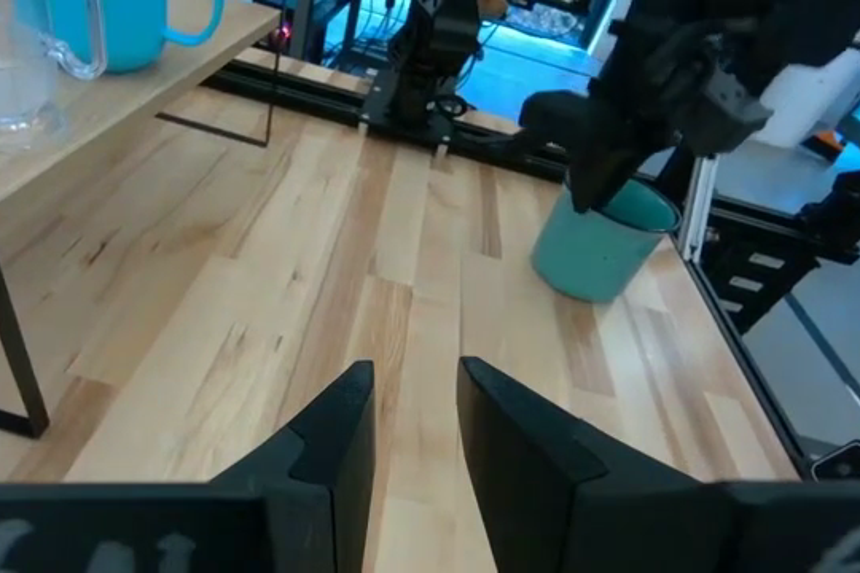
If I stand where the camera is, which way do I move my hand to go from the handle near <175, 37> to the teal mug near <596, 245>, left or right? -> right
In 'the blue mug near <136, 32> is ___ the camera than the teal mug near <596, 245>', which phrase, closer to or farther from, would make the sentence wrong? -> farther from
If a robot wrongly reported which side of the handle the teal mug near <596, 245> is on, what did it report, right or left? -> left
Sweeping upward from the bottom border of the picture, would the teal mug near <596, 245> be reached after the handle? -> no
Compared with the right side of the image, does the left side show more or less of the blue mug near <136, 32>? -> more
